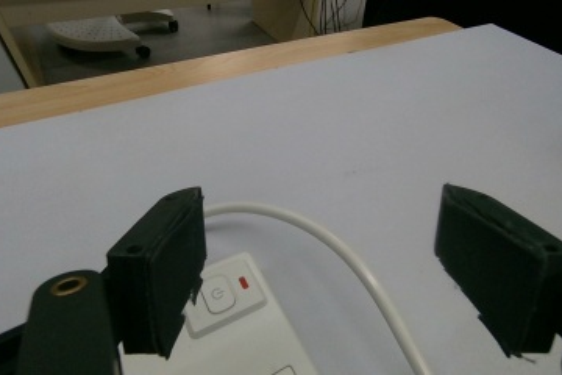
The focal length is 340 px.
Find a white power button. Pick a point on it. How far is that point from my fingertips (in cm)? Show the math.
Where the fingertips would meet: pixel (313, 210), depth ≈ 11.4 cm
White power button: pixel (219, 296), depth ≈ 16.2 cm
Forward = object depth − fingertip depth = 16.2 − 11.4 = 4.8 cm
Right of the fingertips ≈ -4.1 cm
Down from the fingertips ≈ 4.4 cm
Straight-line distance = √(forward² + right² + down²) = √(4.8² + (-4.1)² + 4.4²) = 7.7 cm
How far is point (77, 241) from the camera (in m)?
0.21
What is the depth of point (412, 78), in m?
0.39
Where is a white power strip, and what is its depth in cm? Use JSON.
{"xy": [236, 339], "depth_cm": 15.1}
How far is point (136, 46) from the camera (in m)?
1.57
